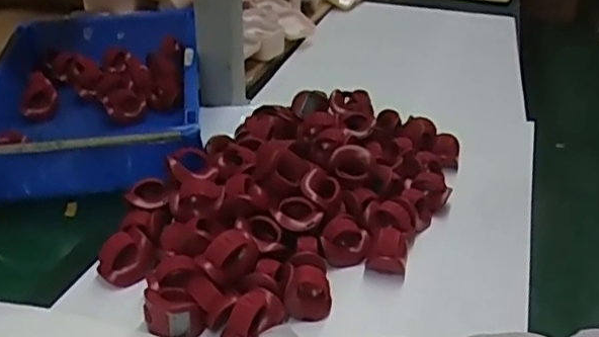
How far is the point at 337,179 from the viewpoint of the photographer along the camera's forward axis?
49.3cm

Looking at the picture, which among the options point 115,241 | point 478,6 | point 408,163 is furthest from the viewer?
point 478,6

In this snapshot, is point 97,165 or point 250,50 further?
point 250,50

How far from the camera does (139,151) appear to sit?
0.517 meters

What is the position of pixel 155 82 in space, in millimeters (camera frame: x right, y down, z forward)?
(-158, -94, 684)

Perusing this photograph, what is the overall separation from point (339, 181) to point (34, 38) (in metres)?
0.459

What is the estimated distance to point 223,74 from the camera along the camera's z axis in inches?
26.56

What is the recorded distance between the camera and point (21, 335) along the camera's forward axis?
0.393 meters

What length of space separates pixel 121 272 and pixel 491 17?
0.853 m

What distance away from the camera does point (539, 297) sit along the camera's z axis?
1624mm

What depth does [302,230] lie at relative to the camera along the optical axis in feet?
1.469

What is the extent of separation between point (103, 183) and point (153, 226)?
0.352ft

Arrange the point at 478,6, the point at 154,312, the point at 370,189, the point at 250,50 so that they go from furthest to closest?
the point at 478,6 → the point at 250,50 → the point at 370,189 → the point at 154,312

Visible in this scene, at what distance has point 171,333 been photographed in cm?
39.0

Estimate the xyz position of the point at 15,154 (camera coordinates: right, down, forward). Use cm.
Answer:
(-23.0, -1.1, 50.3)

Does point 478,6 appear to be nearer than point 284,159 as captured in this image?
No

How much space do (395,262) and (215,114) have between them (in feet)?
0.994

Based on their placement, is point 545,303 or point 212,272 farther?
point 545,303

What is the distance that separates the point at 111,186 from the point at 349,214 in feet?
0.688

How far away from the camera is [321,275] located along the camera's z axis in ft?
1.359

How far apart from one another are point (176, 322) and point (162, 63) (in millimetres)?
397

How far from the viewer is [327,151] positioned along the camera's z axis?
1.798 feet

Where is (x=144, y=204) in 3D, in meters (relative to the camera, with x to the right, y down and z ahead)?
(-0.117, 0.028, 0.467)
